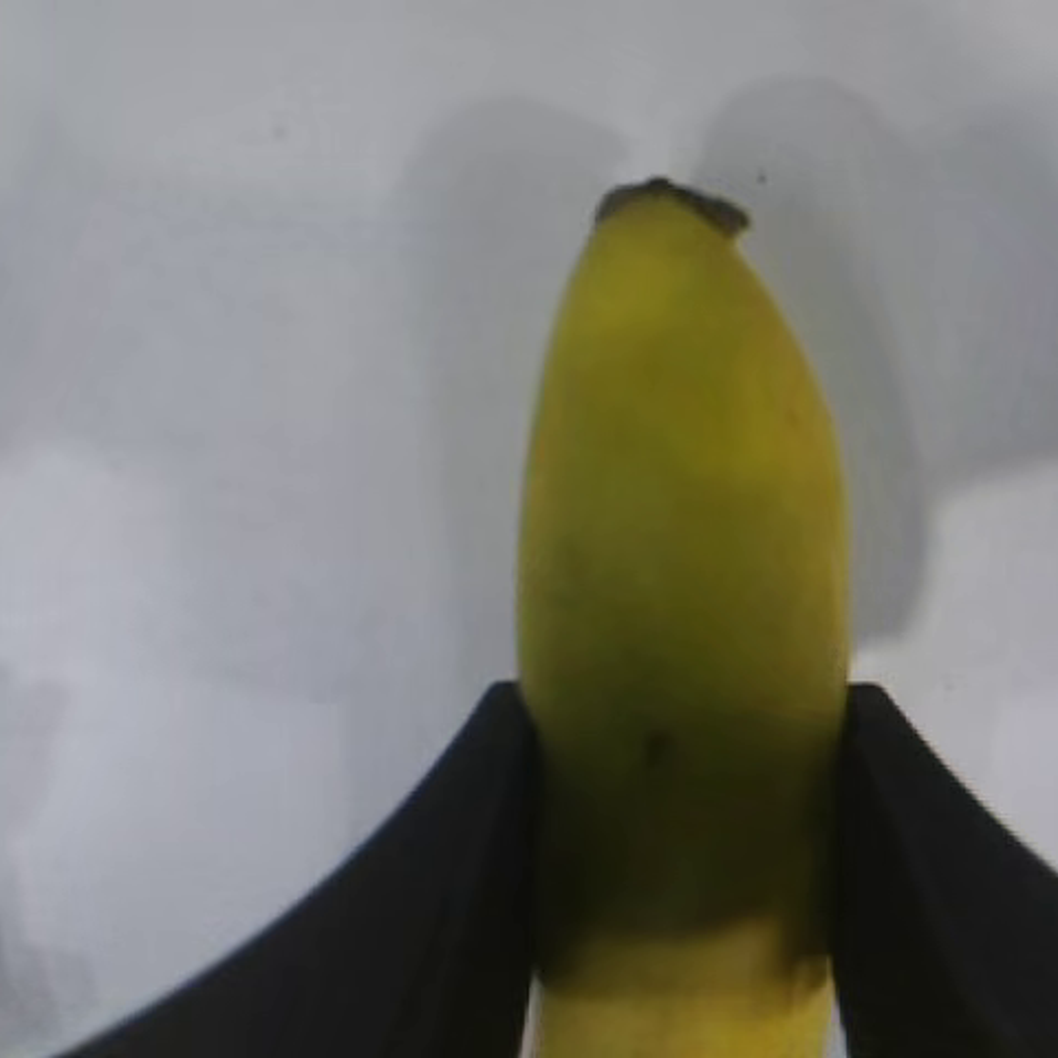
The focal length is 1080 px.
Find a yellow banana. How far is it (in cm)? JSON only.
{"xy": [682, 534], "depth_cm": 8.8}
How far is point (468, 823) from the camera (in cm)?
8.6
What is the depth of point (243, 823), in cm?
14.4
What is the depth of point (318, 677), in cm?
13.6
